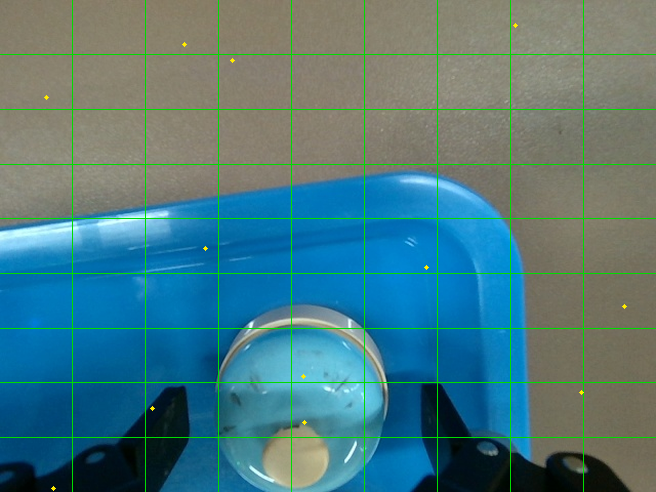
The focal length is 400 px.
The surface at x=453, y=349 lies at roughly 14 cm from the camera.
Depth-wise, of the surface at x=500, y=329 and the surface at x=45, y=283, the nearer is the surface at x=500, y=329.
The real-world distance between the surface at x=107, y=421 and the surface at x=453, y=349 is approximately 14 cm.
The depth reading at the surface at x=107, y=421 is 16 cm.
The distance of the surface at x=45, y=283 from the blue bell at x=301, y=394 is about 11 cm.
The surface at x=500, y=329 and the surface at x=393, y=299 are 4 cm apart.
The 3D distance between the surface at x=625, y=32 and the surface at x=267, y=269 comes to 15 cm.
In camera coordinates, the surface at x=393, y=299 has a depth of 15 cm.
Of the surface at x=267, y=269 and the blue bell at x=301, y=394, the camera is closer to the blue bell at x=301, y=394.
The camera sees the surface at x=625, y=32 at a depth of 14 cm.
